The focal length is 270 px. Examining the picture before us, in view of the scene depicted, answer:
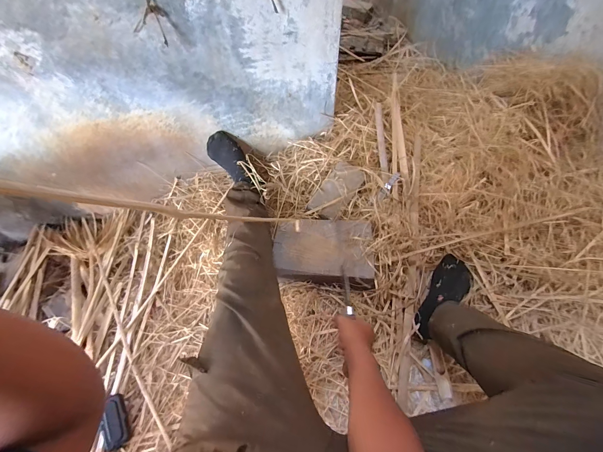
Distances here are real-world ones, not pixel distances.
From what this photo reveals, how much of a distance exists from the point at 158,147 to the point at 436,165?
0.851 m

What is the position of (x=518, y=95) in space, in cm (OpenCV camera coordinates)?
(65.1, -39.2, 81.5)

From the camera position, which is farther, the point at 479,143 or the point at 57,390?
the point at 479,143

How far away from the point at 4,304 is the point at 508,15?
1833 mm

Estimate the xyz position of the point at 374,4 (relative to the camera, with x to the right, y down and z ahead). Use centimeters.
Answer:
(41.6, -126.1, 154.4)

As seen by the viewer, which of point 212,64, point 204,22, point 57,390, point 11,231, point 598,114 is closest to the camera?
point 57,390

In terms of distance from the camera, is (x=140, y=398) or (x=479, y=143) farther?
(x=479, y=143)

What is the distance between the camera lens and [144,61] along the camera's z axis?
24.84 inches

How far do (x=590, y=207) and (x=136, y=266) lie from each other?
4.197 feet

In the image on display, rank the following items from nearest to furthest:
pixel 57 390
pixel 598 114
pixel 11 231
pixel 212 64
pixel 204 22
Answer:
pixel 57 390 → pixel 204 22 → pixel 212 64 → pixel 598 114 → pixel 11 231

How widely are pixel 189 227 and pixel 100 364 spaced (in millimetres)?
431

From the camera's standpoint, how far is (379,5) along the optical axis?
4.944 ft

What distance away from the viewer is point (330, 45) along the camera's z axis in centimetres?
72.6

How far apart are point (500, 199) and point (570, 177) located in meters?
0.200

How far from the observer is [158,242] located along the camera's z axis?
88.8cm

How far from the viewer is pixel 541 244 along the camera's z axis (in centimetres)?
68.6

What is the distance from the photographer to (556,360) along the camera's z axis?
0.355m

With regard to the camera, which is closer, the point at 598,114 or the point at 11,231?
the point at 598,114

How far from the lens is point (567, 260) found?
2.150 ft

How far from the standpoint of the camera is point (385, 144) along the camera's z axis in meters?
0.935

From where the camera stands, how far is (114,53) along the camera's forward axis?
59.8cm

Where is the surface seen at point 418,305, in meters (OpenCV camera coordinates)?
(0.315, 0.212, 0.728)

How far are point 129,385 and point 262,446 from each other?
548mm
